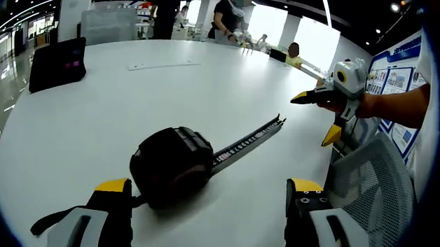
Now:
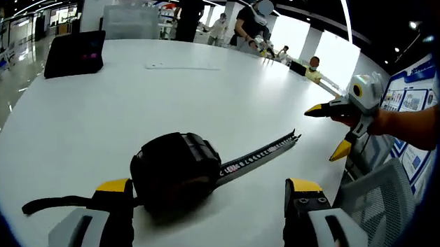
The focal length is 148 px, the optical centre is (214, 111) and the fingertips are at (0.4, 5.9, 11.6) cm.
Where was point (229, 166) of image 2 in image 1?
[220, 154]
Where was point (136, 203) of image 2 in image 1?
[136, 202]
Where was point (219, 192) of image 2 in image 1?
[214, 180]
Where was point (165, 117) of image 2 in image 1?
[153, 116]
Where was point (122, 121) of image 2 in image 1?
[111, 125]
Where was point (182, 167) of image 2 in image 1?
[179, 158]
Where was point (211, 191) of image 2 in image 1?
[208, 180]
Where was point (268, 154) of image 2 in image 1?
[256, 140]
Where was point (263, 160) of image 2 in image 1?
[251, 146]
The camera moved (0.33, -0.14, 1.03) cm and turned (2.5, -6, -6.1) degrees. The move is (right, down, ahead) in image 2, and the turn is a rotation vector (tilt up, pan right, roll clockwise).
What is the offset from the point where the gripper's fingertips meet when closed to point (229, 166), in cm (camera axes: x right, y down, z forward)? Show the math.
Same point in image 1: (220, 154)
Lens distortion: small
With the camera's turn undone = (220, 154) rotated by (-2.5, 6, 6.1) degrees = (231, 163)
Parallax in y = 163 - 166 = -3 px, too small to triangulate
Depth by eye ~ 20.3 cm
Right of the camera ~ 2.1 cm
Down from the camera ~ 7.8 cm
From the fingertips = (right, down, depth) - fingertips = (2.1, 7.8, 20.3) - (0.4, 5.9, 11.6) = (1.7, 1.9, 8.7) cm
Between the fingers? no
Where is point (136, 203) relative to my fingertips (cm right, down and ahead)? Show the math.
Same point in image 1: (136, 202)
Lens distortion: too large to triangulate
Depth by eye ~ 12.3 cm
Right of the camera ~ -8.6 cm
Down from the camera ~ 10.1 cm
From the fingertips = (right, down, depth) - fingertips = (-8.6, 10.1, 12.3) - (0.4, 5.9, 11.6) = (-9.0, 4.2, 0.7) cm
Between the fingers? no
